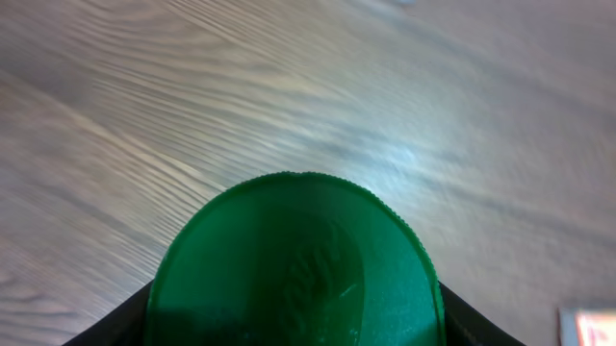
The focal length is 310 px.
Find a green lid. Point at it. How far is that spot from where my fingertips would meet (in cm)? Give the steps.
Where the fingertips would meet: at (304, 286), depth ≈ 9.5 cm
Green lid: at (295, 268), depth ≈ 6.7 cm
Ahead = object depth − fingertip depth = 6.7 − 9.5 = -2.8 cm
Right of the fingertips ≈ -0.2 cm
Down from the fingertips ≈ -1.4 cm
Total distance = √(ahead² + right² + down²) = √((-2.8)² + (-0.2)² + (-1.4)²) = 3.1 cm
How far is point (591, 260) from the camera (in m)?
0.265
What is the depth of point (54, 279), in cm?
28.2
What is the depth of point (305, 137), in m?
0.281
